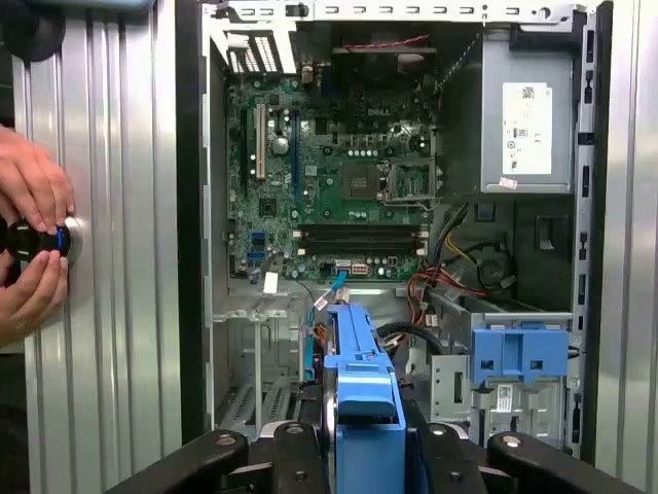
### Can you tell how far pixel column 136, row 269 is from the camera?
51 centimetres or so.

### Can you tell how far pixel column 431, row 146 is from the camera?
49 centimetres or so.

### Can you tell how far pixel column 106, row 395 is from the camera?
52 centimetres or so.

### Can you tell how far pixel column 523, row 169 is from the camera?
35 centimetres or so.

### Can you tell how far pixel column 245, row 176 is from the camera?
48 centimetres or so.

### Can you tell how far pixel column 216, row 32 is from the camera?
35 centimetres or so.

